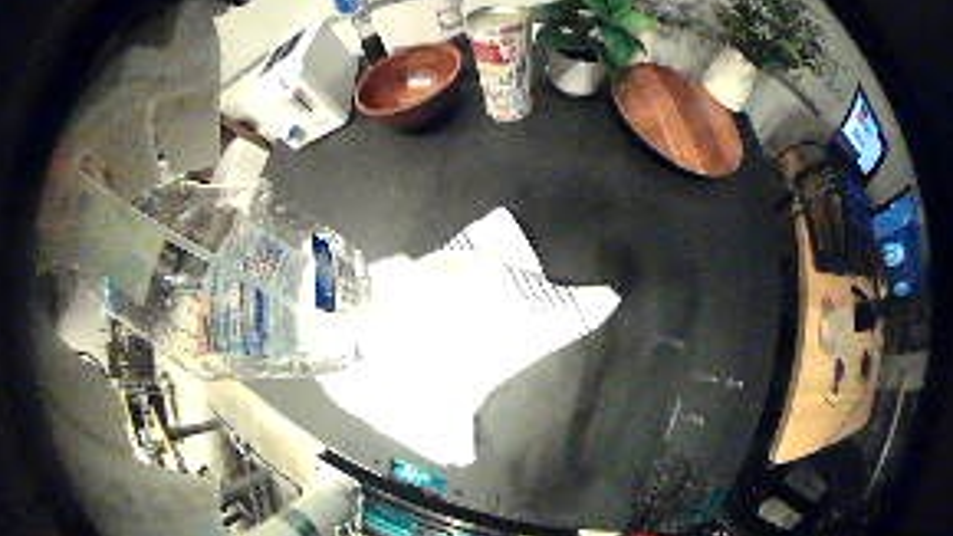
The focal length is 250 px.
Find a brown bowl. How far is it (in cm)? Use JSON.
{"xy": [405, 90], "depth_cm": 37.4}
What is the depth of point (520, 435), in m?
0.31
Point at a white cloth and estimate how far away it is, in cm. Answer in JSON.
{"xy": [458, 317], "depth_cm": 29.1}
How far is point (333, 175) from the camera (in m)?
0.41
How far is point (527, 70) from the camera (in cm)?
26.3
